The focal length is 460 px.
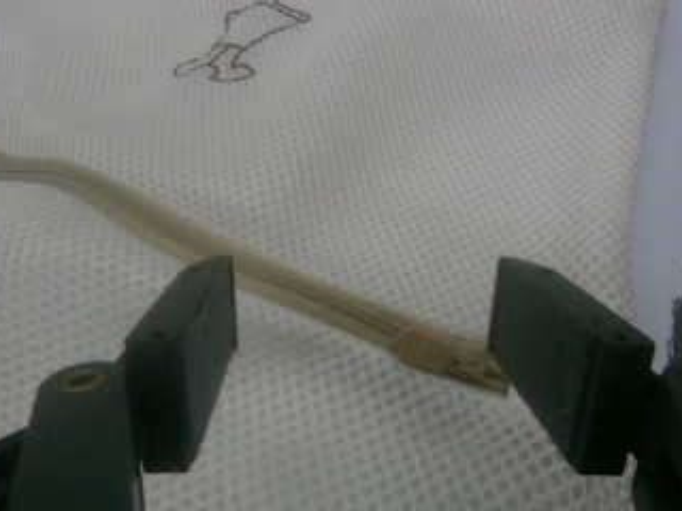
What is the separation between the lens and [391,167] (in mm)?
199

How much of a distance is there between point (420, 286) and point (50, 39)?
0.241 meters

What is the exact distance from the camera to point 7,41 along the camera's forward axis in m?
0.243

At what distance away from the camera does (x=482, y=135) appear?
21.1 centimetres

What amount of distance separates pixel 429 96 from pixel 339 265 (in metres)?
0.103

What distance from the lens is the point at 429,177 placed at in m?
0.197

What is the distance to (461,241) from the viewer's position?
0.178 m

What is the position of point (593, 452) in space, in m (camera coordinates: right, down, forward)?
(0.038, 0.030, 0.071)

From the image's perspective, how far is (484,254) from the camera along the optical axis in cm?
17.5

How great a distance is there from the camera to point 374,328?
151 millimetres

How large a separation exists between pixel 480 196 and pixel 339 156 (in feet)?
0.199

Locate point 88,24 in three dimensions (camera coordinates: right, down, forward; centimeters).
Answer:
(-14.1, -12.9, 25.1)

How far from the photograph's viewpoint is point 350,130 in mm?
206

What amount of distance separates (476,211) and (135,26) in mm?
214

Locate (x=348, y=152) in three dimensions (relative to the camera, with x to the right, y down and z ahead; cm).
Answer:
(0.3, -4.5, 20.1)

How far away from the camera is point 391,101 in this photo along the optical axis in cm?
21.8
